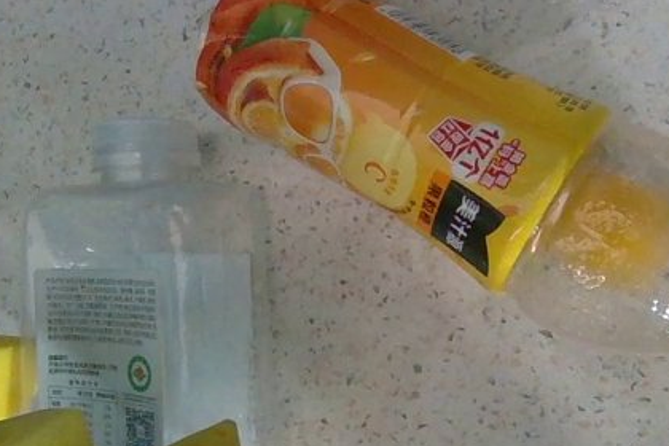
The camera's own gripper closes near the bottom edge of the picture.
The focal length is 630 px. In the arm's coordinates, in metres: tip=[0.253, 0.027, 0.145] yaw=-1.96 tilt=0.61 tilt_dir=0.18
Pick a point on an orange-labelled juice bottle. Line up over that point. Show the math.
Orange-labelled juice bottle: at (419, 161)
Spot straight below the gripper: (533, 319)
Gap right in the image ≈ -0.022 m
Gap up in the image ≈ 0.051 m
Image right, in the arm's axes = (cos(yaw), sin(yaw)) = (cos(-1.96), sin(-1.96)) = (-0.379, -0.925)
Image up, in the arm's axes = (-sin(yaw), cos(yaw)) = (0.925, -0.379)
Move = gap right × image right + gap up × image up = -0.022 × (-0.379, -0.925) + 0.051 × (0.925, -0.379) = (0.056, 0.001) m
Target = tip + move = (0.253, 0.027) + (0.056, 0.001) = (0.309, 0.028) m
Length of the move = √(0.056² + 0.001²) = 0.056 m
Lined up to begin with (within 0.02 m)? 0.056 ≥ 0.02, so no
